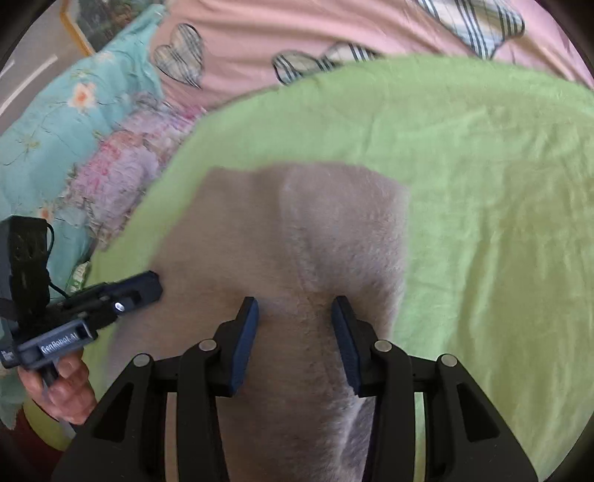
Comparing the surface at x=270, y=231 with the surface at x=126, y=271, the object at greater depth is the surface at x=126, y=271.
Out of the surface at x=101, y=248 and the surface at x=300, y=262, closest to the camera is the surface at x=300, y=262.
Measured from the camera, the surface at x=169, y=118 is 49.7cm away.
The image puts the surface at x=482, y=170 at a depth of 14.9cm.
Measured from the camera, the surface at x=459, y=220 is 14.5cm away.
